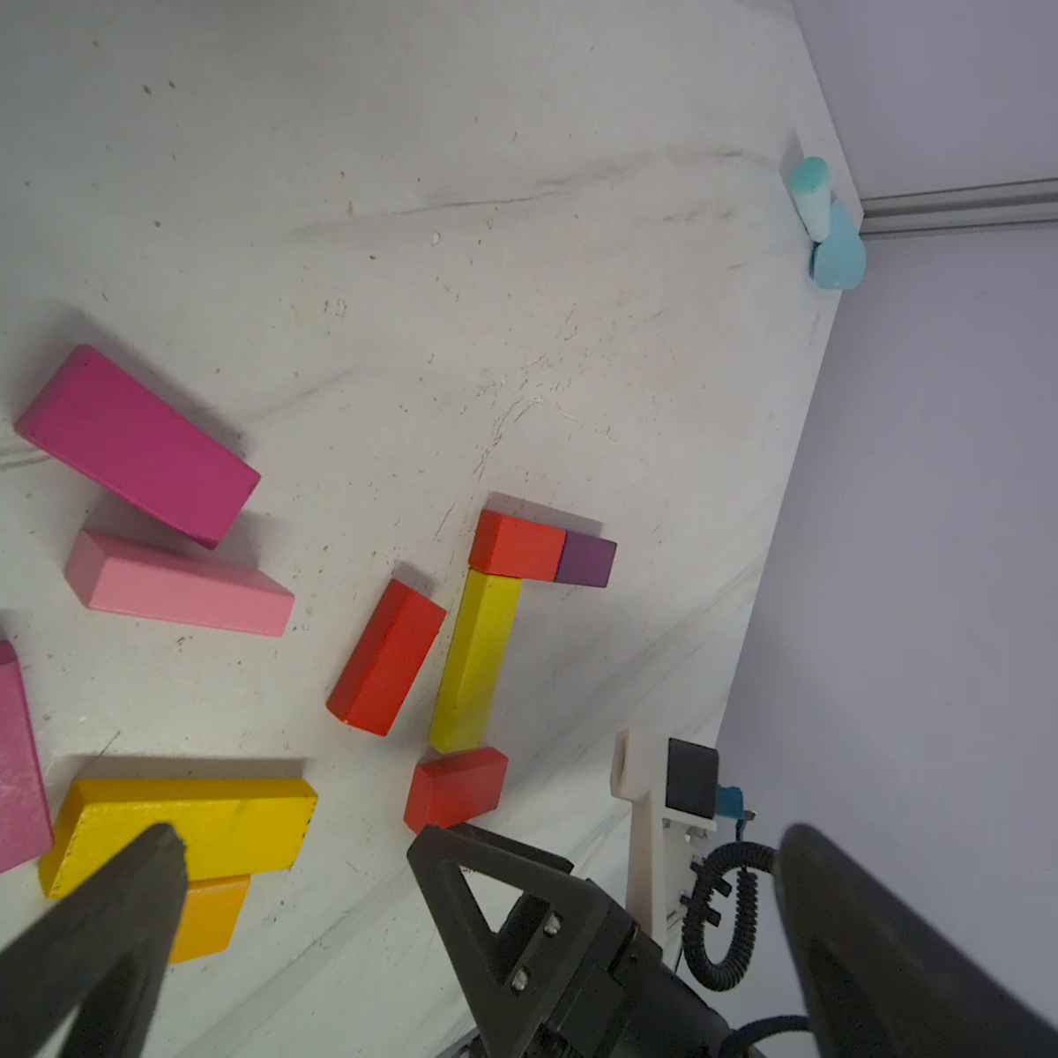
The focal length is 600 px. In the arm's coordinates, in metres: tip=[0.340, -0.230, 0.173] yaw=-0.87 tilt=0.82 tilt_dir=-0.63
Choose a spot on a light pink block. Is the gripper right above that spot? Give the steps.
Light pink block: at (127, 578)
Going straight down, the gripper lands at: (185, 615)
Gap right in the picture ~ -0.013 m
Gap up in the picture ~ 0.015 m
Picture right, in the arm's axes = (cos(yaw), sin(yaw)) = (cos(-0.87), sin(-0.87)) = (0.645, -0.764)
Picture up, in the arm's axes = (-sin(yaw), cos(yaw)) = (0.764, 0.645)
Move = gap right * picture right + gap up * picture up = -0.013 * (0.645, -0.764) + 0.015 * (0.764, 0.645) = (0.003, 0.020) m
Target = tip + move = (0.340, -0.230) + (0.003, 0.020) = (0.343, -0.210) m
Distance to move = sqrt(0.003**2 + 0.020**2) = 0.02022 m
Lined up (within 0.02 m)? 0.02022 >= 0.02, so no
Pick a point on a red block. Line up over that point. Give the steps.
Red block: at (404, 626)
Going straight down, the gripper lands at: (185, 615)
Gap right in the picture ~ 0.093 m
Gap up in the picture ~ -0.040 m
Picture right, in the arm's axes = (cos(yaw), sin(yaw)) = (cos(-0.87), sin(-0.87)) = (0.645, -0.764)
Picture up, in the arm's axes = (-sin(yaw), cos(yaw)) = (0.764, 0.645)
Move = gap right * picture right + gap up * picture up = 0.093 * (0.645, -0.764) + (-0.040) * (0.764, 0.645) = (0.029, -0.097) m
Target = tip + move = (0.340, -0.230) + (0.029, -0.097) = (0.369, -0.327) m
Distance to move = sqrt(0.029**2 + (-0.097)**2) = 0.101 m
Lined up before moving (within 0.02 m)? 0.101 >= 0.02, so no
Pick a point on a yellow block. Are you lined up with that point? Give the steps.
Yellow block: at (492, 592)
Going straight down, the gripper lands at: (185, 615)
Gap right in the picture ~ 0.150 m
Gap up in the picture ~ -0.044 m (measured in the arm's xy plane; from this camera angle, the point appears above the landing spot)
Picture right, in the arm's axes = (cos(yaw), sin(yaw)) = (cos(-0.87), sin(-0.87)) = (0.645, -0.764)
Picture up, in the arm's axes = (-sin(yaw), cos(yaw)) = (0.764, 0.645)
Move = gap right * picture right + gap up * picture up = 0.150 * (0.645, -0.764) + (-0.044) * (0.764, 0.645) = (0.063, -0.143) m
Target = tip + move = (0.340, -0.230) + (0.063, -0.143) = (0.403, -0.373) m
Distance to move = sqrt(0.063**2 + (-0.143)**2) = 0.156 m
Lined up (within 0.02 m)? 0.156 >= 0.02, so no
